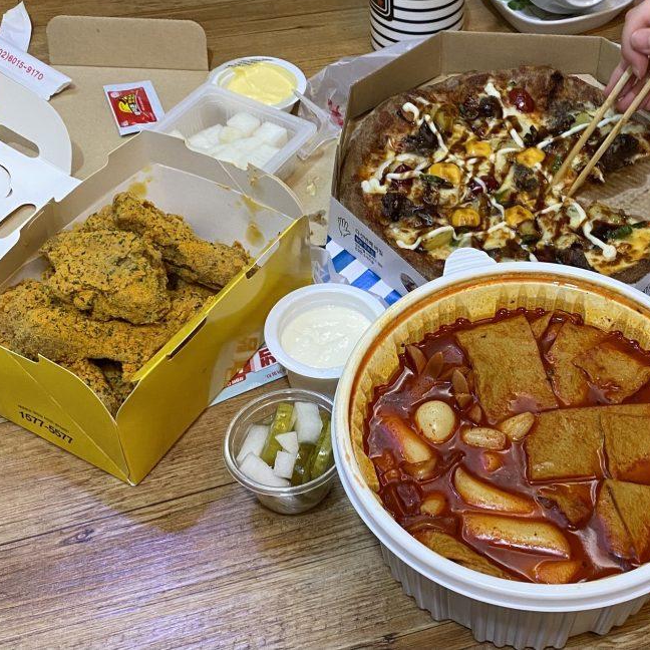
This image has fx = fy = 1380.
- How far does the camera sit from the pizza box at (x=628, y=191) in cm? Number only.
= 111.7
- What distance separates the pizza from the camera in cm? Number only.
= 107.9
- Please compare the rice cake in sauce and the clear plastic container at (x=232, y=103) and say which is nearer to the camera.
= rice cake in sauce
- Range to the spot at pixel (x=598, y=258) in cm? Number only.
= 101.6
